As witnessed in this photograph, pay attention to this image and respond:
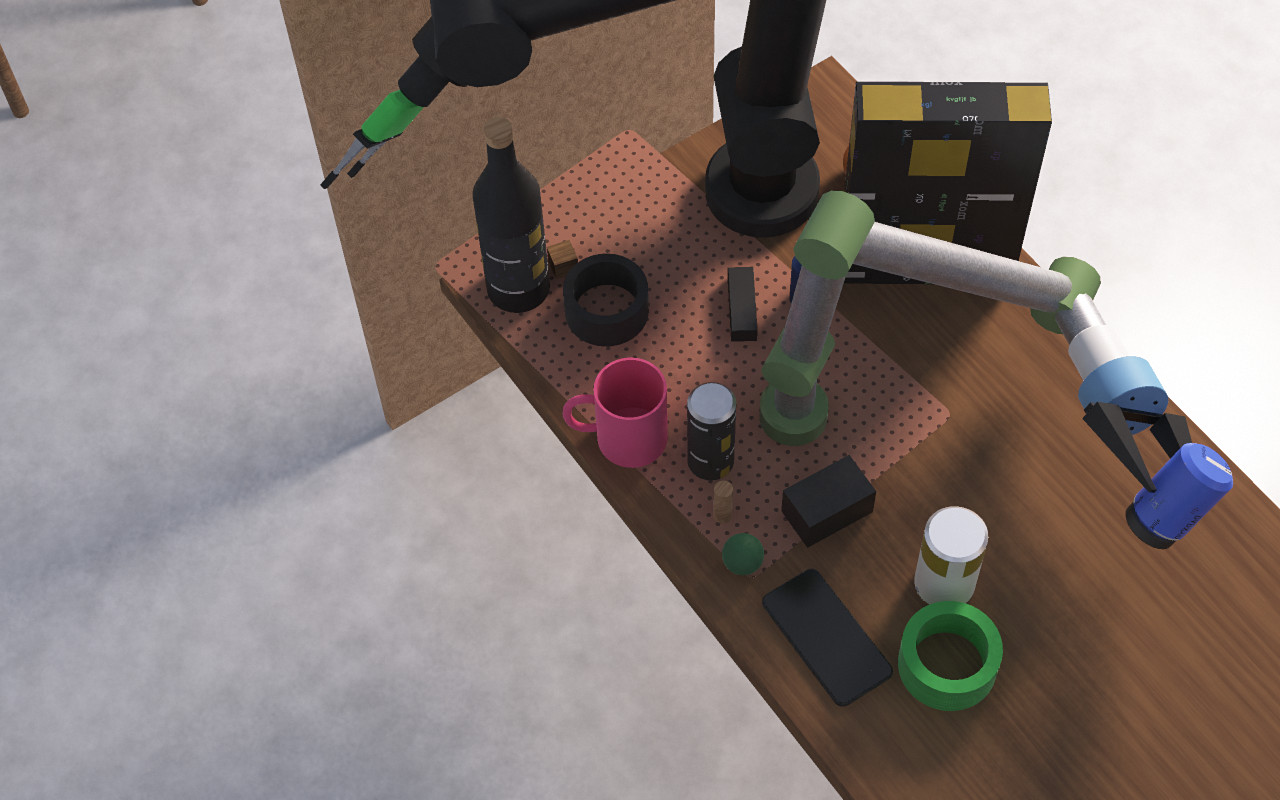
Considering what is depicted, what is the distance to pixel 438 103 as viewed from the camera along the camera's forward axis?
264.0cm

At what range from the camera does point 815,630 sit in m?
2.18

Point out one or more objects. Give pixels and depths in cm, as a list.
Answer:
- block (828, 501): 221.4 cm

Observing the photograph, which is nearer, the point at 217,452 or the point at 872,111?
the point at 872,111

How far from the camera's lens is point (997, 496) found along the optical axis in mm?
2269

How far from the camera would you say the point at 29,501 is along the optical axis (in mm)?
3119

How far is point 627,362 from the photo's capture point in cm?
225.0

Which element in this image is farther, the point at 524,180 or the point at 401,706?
the point at 401,706

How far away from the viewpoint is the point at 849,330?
7.831 ft

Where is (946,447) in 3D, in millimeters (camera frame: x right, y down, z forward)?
(348, 54, 2303)

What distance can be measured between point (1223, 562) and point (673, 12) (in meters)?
1.10

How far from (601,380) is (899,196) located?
393mm

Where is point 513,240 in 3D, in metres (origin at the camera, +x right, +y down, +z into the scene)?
(-0.143, -0.180, 2.284)

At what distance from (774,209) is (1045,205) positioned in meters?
1.07

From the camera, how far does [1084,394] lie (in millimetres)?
2164

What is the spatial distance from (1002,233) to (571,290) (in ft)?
1.65

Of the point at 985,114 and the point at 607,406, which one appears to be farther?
the point at 607,406

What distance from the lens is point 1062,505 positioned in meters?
2.26
